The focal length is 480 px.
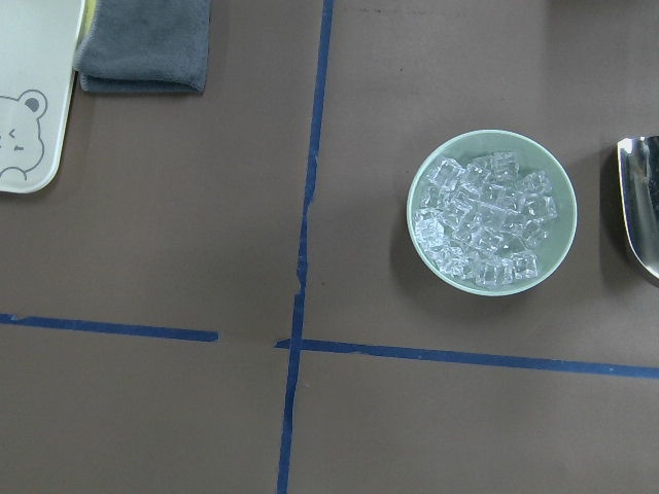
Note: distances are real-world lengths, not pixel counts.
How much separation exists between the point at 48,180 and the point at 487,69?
431 mm

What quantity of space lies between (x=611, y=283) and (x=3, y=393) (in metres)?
0.570

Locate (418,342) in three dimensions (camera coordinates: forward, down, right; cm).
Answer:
(43.3, 8.8, 8.0)

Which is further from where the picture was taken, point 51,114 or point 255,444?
point 51,114

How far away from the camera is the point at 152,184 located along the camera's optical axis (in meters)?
0.454

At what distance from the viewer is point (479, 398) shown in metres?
0.427

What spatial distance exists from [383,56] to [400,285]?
220 millimetres

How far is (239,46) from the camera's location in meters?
0.462

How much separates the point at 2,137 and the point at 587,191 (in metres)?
0.559

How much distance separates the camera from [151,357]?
0.441 metres

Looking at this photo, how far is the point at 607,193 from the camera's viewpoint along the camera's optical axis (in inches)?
17.21

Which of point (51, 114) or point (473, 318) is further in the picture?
point (51, 114)

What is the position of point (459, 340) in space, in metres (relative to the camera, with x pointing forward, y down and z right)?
(0.432, 0.086, 0.117)

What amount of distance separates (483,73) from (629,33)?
14.4 cm

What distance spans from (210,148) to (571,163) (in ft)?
1.112

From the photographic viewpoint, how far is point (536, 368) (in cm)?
42.7

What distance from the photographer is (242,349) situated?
439 millimetres

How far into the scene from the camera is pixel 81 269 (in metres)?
0.451

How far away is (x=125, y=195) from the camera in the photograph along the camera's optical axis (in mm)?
455

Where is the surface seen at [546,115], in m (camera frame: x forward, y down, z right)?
(0.445, -0.121, 0.202)
